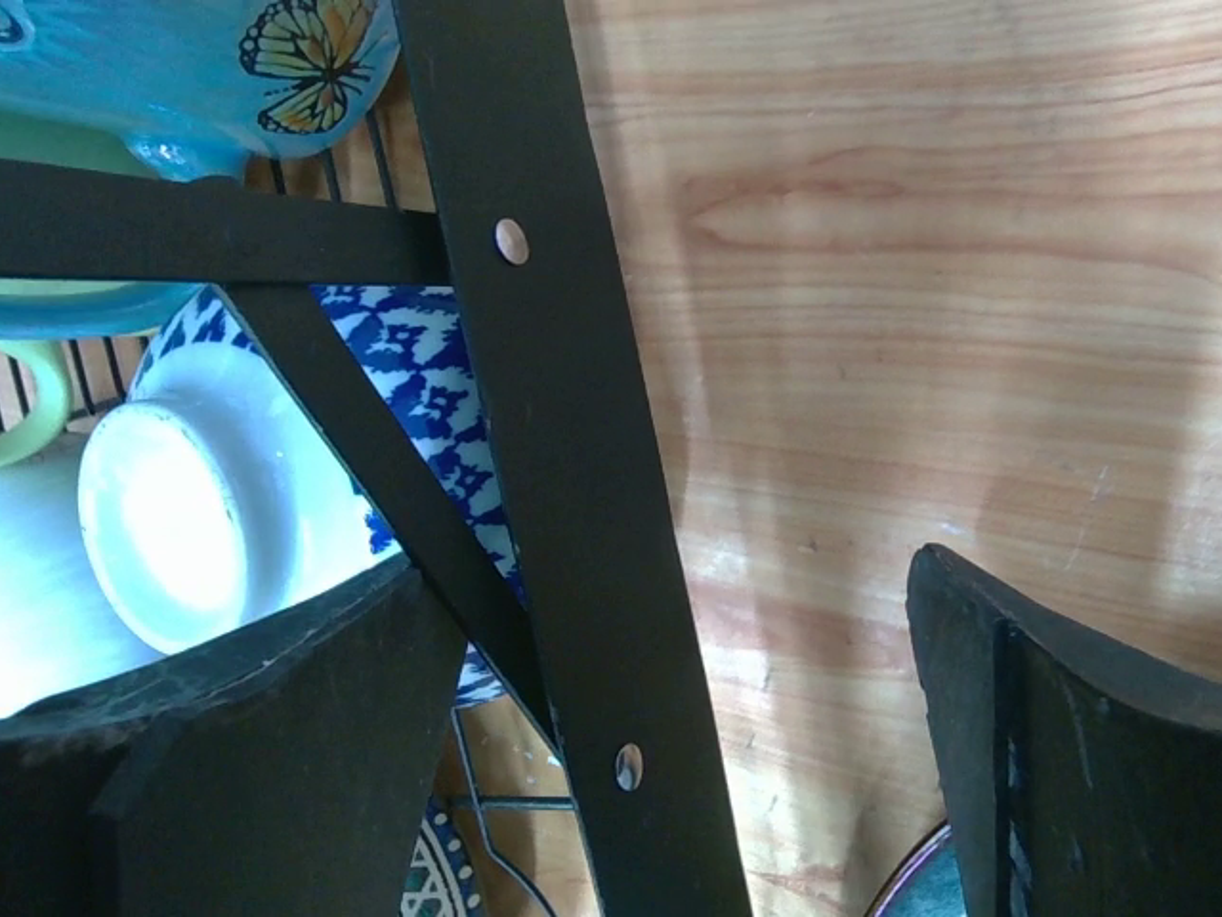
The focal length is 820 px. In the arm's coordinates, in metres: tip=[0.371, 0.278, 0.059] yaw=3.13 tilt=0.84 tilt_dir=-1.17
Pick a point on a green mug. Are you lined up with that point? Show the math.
Green mug: at (50, 392)
Going straight down, the gripper lands at: (775, 510)
Gap right in the picture ≈ -0.207 m
Gap up in the picture ≈ 0.026 m
Picture right, in the arm's axes = (cos(yaw), sin(yaw)) = (cos(3.13), sin(3.13)) = (-1.000, 0.012)
Picture up, in the arm's axes = (-sin(yaw), cos(yaw)) = (-0.012, -1.000)
Move = gap right × picture right + gap up × picture up = -0.207 × (-1.000, 0.012) + 0.026 × (-0.012, -1.000) = (0.207, -0.028) m
Goal = tip + move = (0.371, 0.278) + (0.207, -0.028) = (0.578, 0.250) m
Distance to move = √(0.207² + (-0.028)²) = 0.209 m
Lined up (within 0.02 m)? 0.209 ≥ 0.02, so no
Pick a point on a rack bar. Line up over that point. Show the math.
Rack bar: at (571, 478)
Going straight down, the gripper lands at: (775, 510)
Gap right in the picture ≈ -0.016 m
Gap up in the picture ≈ 0.015 m
Picture right, in the arm's axes = (cos(yaw), sin(yaw)) = (cos(3.13), sin(3.13)) = (-1.000, 0.012)
Picture up, in the arm's axes = (-sin(yaw), cos(yaw)) = (-0.012, -1.000)
Move = gap right × picture right + gap up × picture up = -0.016 × (-1.000, 0.012) + 0.015 × (-0.012, -1.000) = (0.016, -0.015) m
Goal = tip + move = (0.371, 0.278) + (0.016, -0.015) = (0.387, 0.263) m
Distance to move = √(0.016² + (-0.015)²) = 0.022 m
Lined up already (within 0.02 m)? 0.022 ≥ 0.02, so no
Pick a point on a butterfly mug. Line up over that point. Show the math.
Butterfly mug: at (209, 58)
Going straight down, the gripper lands at: (775, 510)
Gap right in the picture ≈ -0.107 m
Gap up in the picture ≈ 0.098 m
Picture right, in the arm's axes = (cos(yaw), sin(yaw)) = (cos(3.13), sin(3.13)) = (-1.000, 0.012)
Picture up, in the arm's axes = (-sin(yaw), cos(yaw)) = (-0.012, -1.000)
Move = gap right × picture right + gap up × picture up = -0.107 × (-1.000, 0.012) + 0.098 × (-0.012, -1.000) = (0.106, -0.099) m
Goal = tip + move = (0.371, 0.278) + (0.106, -0.099) = (0.477, 0.179) m
Distance to move = √(0.106² + (-0.099)²) = 0.145 m
Lined up already (within 0.02 m)? 0.145 ≥ 0.02, so no
